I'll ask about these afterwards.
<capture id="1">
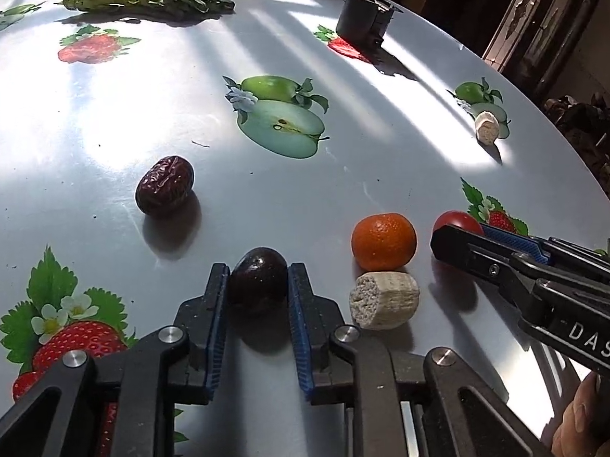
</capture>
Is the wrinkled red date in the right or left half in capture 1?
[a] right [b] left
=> [b]
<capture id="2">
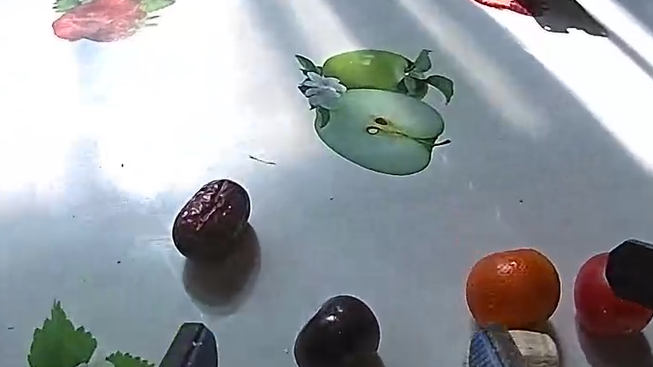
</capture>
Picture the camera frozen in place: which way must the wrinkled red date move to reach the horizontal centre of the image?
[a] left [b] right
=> [b]
